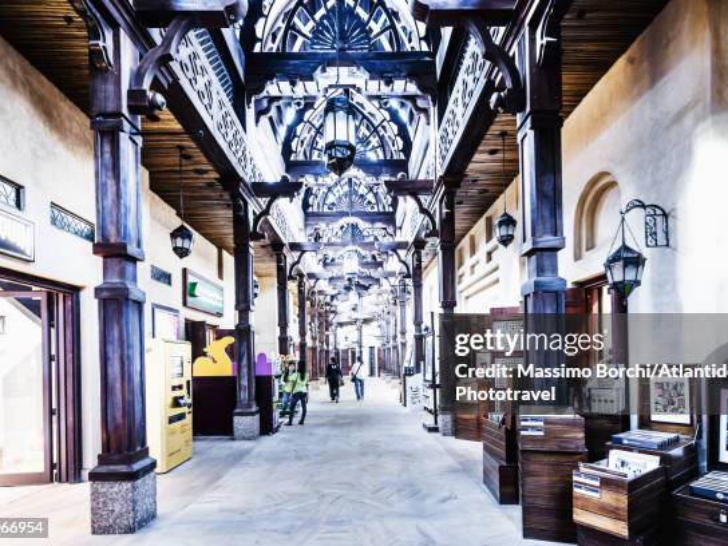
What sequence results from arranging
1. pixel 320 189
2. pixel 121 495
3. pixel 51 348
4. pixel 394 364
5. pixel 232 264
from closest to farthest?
1. pixel 121 495
2. pixel 51 348
3. pixel 232 264
4. pixel 320 189
5. pixel 394 364

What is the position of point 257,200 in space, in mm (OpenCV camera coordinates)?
(-2057, -1410, 11677)

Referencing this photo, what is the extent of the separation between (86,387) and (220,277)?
8882 mm

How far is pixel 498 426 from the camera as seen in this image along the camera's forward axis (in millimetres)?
6134

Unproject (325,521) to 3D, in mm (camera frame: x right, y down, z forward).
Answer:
(-346, 2254, 5481)

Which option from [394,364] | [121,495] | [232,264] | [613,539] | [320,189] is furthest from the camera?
[394,364]

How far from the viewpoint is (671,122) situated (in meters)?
5.41

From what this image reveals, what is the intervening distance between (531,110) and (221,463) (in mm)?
6230

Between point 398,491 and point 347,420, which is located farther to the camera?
point 347,420

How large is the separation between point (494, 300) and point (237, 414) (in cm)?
606

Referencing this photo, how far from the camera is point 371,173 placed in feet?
61.7

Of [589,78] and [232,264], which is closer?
[589,78]

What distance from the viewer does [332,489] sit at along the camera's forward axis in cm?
673

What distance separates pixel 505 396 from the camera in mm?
7305

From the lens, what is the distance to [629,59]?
6111 millimetres

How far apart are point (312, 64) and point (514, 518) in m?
8.55

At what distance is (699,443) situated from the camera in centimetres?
424

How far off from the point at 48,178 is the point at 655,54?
6310 mm

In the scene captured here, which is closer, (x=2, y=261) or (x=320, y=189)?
(x=2, y=261)

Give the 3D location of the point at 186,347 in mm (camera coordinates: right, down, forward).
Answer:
(-2616, 1096, 8912)

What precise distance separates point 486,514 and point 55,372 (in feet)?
17.1

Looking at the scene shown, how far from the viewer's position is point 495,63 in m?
5.29

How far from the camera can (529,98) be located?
204 inches
